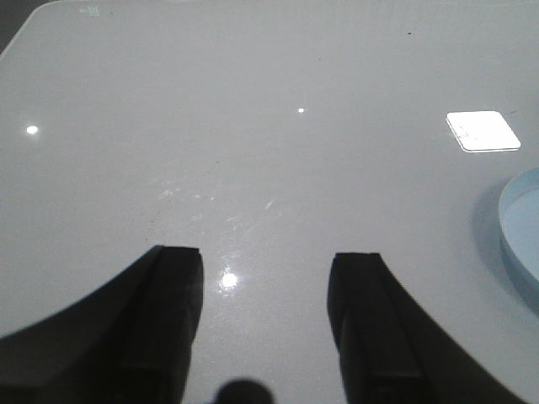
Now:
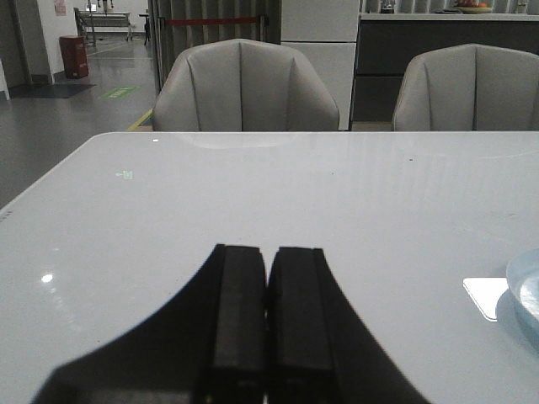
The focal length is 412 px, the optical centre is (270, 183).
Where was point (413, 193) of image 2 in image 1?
[409, 85]
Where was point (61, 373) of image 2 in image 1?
on the gripper
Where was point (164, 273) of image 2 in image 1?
[140, 212]
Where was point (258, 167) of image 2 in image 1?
[235, 51]
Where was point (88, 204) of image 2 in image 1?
[44, 117]
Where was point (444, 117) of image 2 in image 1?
out of view
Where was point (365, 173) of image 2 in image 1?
[357, 57]
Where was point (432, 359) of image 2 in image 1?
hidden
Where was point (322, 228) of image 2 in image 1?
[307, 142]
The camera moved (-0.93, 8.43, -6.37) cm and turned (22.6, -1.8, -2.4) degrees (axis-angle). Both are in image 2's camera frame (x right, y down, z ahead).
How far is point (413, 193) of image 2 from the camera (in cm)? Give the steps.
Match in image 1: (409, 85)
Lens distortion: small
With the camera's turn undone = (409, 85) rotated by (-22.6, 1.8, 2.4) degrees = (423, 256)
Disparity in y = 256 − 193 = 63 px
Pixels from centre = 256 − 183 = 73 px
Depth = (focal length × move down − pixels from centre × move ahead) / disparity = (412 × 8.43 − 73 × (-6.37)) / 63 = (3473.16 − (-465.01)) / 63 = 3938.17 / 63 = 62.5 cm
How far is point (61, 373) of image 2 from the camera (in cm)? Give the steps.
Match in image 1: it moves with the camera, so can't triangulate
Depth by eye ≈ 6.2 cm
